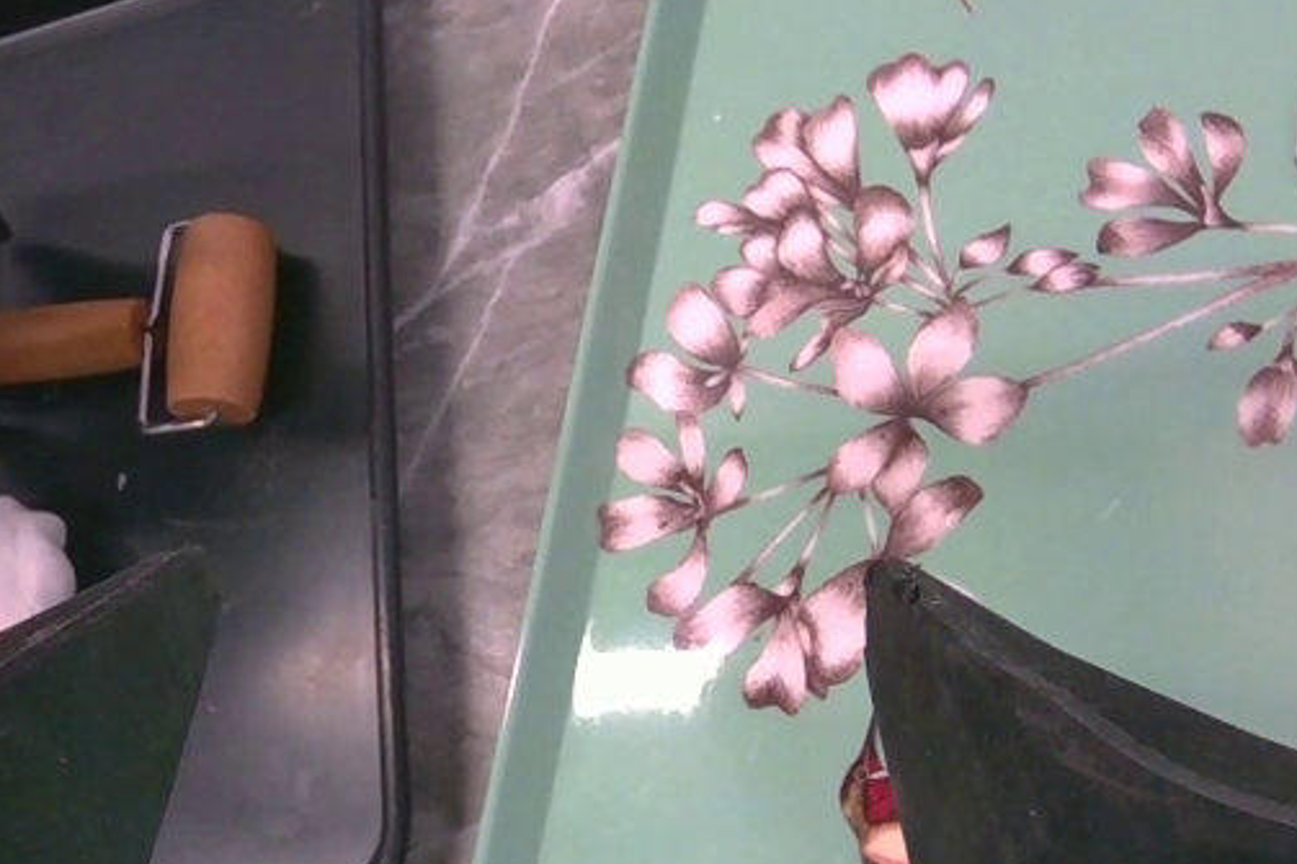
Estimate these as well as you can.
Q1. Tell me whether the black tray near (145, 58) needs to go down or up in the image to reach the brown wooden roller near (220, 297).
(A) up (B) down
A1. (B)

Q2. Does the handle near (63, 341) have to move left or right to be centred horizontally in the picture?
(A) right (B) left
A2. (A)

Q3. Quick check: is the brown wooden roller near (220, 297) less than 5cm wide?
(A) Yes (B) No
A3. (A)

